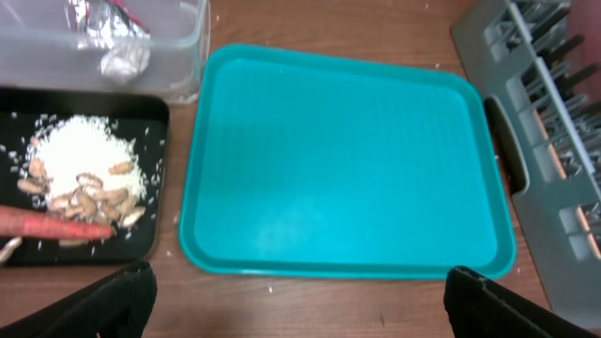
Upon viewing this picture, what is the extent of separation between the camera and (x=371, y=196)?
0.389 metres

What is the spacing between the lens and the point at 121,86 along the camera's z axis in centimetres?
35.6

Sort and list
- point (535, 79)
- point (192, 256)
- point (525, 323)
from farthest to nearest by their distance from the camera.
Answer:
point (535, 79)
point (192, 256)
point (525, 323)

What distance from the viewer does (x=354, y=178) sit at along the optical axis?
0.394 m

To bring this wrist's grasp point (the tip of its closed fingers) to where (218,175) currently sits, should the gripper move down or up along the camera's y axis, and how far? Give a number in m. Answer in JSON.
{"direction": "up", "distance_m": 0.028}

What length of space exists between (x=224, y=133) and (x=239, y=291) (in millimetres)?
188

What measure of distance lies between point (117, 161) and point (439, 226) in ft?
1.304

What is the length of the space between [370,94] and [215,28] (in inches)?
9.73

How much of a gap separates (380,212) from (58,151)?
0.380 m

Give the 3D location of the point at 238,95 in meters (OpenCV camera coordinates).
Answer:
(-0.085, -0.100, 0.408)

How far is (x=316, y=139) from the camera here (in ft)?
1.329

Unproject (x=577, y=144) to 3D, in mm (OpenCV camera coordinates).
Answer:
(321, -30, 351)

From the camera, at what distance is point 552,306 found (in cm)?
37.9

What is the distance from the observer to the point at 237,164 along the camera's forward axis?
37.3 cm

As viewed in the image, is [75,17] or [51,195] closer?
[51,195]

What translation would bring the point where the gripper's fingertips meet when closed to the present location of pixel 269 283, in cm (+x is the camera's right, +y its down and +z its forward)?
(-3.4, 9.0, 23.7)

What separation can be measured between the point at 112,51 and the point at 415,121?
388 mm

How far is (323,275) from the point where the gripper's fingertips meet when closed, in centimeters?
24.9

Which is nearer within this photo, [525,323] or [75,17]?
[525,323]

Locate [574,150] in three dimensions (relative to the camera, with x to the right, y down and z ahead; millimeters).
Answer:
(322, -23, 356)

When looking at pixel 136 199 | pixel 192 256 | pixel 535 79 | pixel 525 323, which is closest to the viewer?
pixel 525 323

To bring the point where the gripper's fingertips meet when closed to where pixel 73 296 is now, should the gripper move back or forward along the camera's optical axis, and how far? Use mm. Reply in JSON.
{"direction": "back", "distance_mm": 27}

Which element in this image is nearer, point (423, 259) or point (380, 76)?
point (423, 259)

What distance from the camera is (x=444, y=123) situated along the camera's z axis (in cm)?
45.5

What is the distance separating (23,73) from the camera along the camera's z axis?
0.328 m

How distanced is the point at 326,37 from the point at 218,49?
0.172 metres

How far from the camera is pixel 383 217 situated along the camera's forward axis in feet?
1.253
